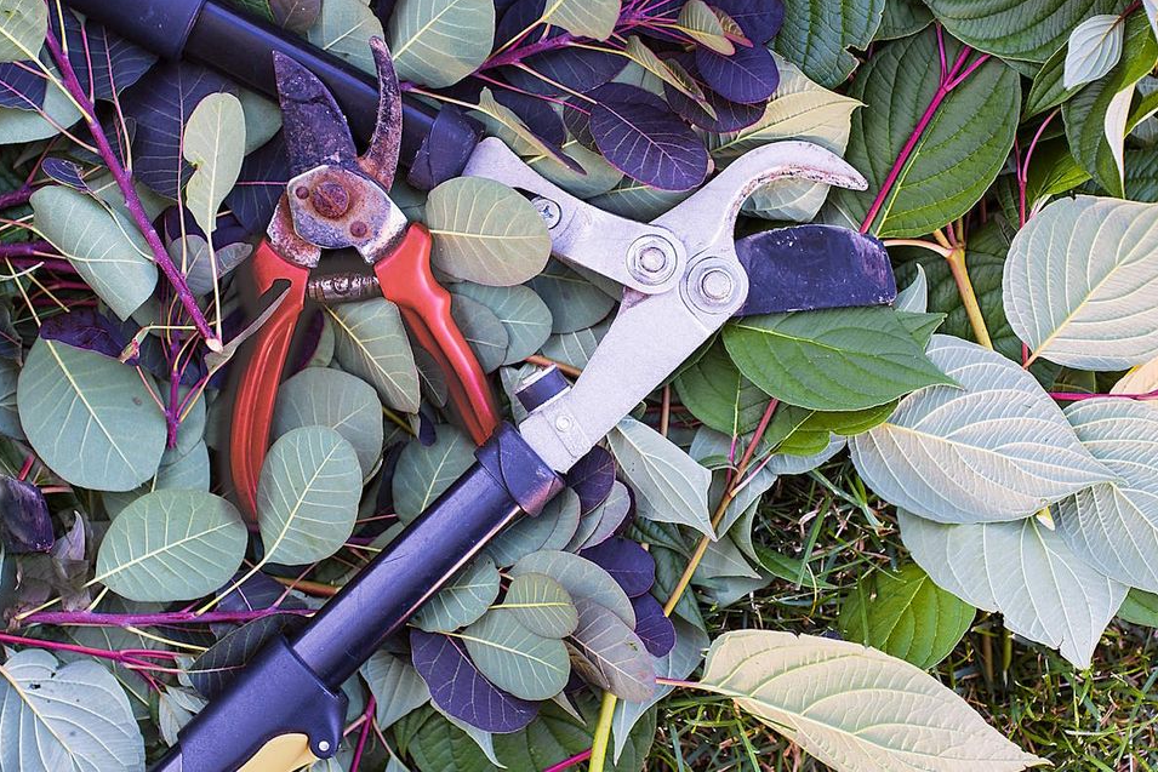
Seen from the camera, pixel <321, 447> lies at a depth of 0.59 m.
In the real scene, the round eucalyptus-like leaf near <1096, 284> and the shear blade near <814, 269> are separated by 0.12 m, point to point.
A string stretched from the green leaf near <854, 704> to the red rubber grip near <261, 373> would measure 0.29 m.
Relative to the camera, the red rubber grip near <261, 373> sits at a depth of 0.60 m.
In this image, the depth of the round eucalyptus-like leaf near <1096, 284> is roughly 0.64 m.
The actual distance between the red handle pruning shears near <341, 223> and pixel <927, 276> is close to 0.26 m.
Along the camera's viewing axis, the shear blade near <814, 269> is 0.62 m out.
